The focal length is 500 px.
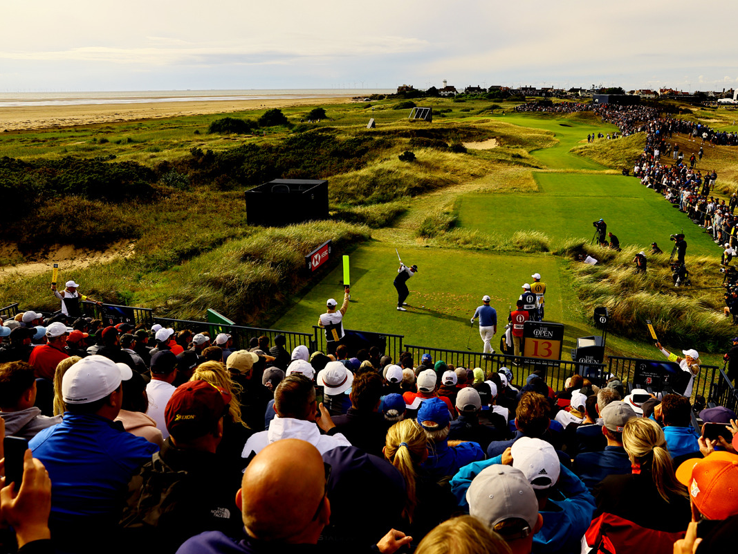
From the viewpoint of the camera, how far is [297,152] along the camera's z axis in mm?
44367

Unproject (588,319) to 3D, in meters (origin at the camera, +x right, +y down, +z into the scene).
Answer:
(6.40, 1.24, 14.28)

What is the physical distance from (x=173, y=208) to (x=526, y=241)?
63.0 ft

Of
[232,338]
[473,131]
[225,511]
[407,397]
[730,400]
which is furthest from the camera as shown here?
[473,131]

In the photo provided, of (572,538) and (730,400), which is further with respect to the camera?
(730,400)

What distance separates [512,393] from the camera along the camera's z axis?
294 inches

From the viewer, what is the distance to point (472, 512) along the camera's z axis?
260cm

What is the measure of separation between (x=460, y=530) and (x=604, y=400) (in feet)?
15.4

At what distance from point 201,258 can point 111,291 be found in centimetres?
353

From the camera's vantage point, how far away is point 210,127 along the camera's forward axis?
65.6m

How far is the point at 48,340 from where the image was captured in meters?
7.43

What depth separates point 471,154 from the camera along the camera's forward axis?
45.0 meters

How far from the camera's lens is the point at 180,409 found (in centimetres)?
327

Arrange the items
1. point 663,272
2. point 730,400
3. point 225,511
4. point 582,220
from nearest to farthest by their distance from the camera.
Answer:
point 225,511, point 730,400, point 663,272, point 582,220

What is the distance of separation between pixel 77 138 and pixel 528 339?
219 ft

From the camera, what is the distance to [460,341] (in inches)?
515

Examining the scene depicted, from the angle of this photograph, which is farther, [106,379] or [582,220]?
[582,220]

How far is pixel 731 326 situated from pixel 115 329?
15500mm

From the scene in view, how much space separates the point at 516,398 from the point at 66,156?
41.7 metres

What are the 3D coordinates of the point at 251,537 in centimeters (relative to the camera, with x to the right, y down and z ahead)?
(-51, 112, 217)

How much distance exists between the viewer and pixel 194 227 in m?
23.9

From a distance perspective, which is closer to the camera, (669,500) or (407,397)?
(669,500)

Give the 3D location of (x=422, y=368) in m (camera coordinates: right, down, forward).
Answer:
(0.81, 1.37, 7.43)
